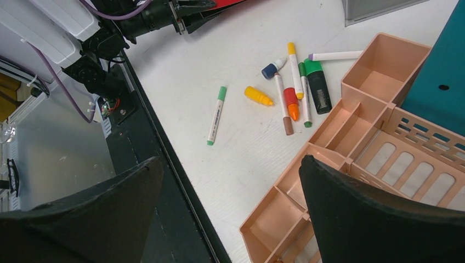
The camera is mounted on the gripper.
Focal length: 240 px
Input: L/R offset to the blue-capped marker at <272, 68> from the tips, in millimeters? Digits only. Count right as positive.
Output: 73
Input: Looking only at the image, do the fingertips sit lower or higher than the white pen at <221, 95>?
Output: lower
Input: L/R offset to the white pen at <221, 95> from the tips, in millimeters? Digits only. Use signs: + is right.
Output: -21
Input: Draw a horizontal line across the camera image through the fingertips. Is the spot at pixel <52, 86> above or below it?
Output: above
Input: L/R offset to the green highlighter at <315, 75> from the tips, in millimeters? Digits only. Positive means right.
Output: 138
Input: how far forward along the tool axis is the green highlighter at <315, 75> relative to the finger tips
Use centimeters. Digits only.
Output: 24.1
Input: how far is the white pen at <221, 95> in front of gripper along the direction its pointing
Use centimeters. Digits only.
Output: 27.7
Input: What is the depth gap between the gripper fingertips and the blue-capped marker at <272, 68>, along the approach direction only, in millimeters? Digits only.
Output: 283
